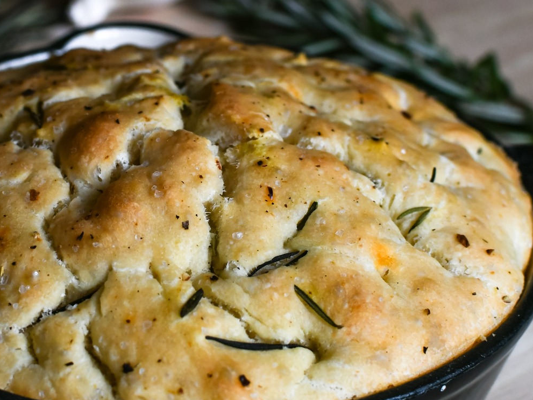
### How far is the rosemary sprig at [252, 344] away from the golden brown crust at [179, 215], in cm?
~5.0 centimetres

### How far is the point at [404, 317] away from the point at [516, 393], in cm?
~10.5 centimetres

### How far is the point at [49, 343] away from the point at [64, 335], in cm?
~0.5 centimetres

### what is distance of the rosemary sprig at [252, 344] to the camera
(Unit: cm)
~34.7 centimetres

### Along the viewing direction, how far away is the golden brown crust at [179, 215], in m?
~0.368 metres

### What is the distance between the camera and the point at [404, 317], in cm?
~35.8 centimetres

